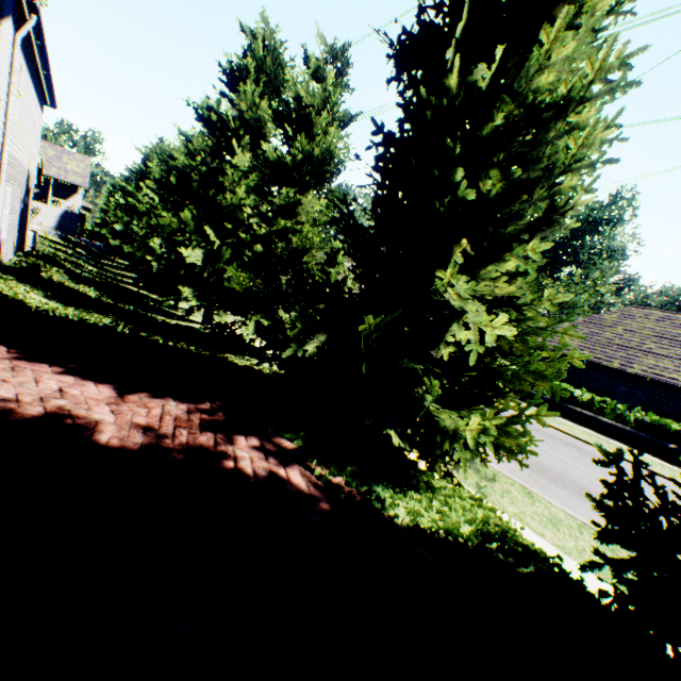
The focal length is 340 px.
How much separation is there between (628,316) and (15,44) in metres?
31.5

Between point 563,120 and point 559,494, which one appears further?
point 559,494

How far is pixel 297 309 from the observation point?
9836 mm

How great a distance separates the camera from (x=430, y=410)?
462 centimetres

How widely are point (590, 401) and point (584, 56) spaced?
19603 mm

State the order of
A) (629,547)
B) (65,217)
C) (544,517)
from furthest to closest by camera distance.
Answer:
(65,217) → (544,517) → (629,547)

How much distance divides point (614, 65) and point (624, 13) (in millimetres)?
2173

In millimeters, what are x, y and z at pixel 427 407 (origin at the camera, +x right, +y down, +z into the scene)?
(1089, 835, 4277)

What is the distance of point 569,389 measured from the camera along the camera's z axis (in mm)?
19531

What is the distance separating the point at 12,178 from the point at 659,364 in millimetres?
30051

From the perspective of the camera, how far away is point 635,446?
16.6 meters

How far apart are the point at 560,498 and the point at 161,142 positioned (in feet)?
122

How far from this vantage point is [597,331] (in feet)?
74.1

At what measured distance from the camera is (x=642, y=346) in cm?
2048

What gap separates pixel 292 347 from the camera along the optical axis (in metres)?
4.98

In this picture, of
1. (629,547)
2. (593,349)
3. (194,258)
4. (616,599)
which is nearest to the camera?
(629,547)

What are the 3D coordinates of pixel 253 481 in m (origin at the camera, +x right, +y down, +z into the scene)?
(-0.95, 1.54, 3.71)

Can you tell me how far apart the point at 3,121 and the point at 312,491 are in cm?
1190

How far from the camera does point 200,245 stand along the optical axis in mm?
13078

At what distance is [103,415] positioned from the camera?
3.88 metres

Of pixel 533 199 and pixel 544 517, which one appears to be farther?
pixel 544 517

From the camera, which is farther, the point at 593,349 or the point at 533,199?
the point at 593,349

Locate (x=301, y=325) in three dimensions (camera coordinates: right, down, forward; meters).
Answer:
(-0.52, -0.21, 4.59)
